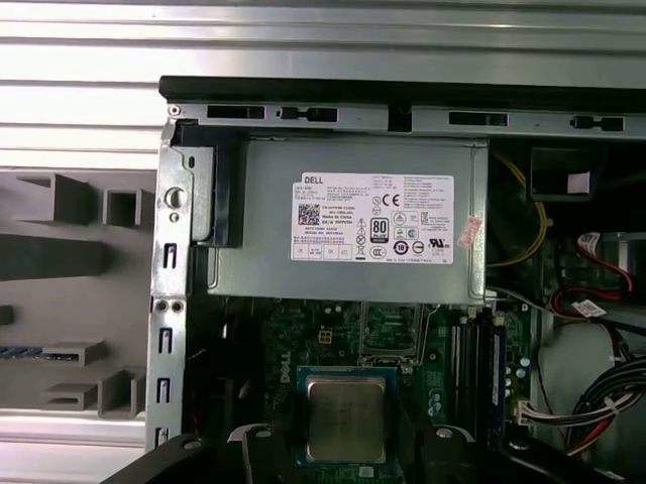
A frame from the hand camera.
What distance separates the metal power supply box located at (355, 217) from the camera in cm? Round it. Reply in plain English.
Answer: Around 19 centimeters.
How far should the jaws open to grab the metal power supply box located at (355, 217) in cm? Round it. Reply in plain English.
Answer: About 8 centimeters across.
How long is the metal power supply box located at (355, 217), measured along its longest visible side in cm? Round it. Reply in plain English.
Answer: 12 centimeters.
